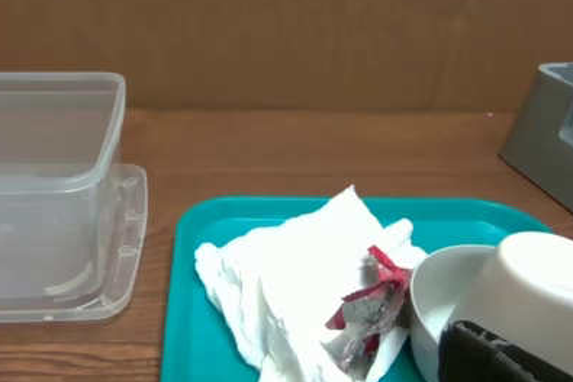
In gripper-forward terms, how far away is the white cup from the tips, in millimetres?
approx. 98 mm
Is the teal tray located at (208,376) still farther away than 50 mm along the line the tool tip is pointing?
yes
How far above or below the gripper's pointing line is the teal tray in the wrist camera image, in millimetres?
down by 151 mm
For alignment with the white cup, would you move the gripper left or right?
right
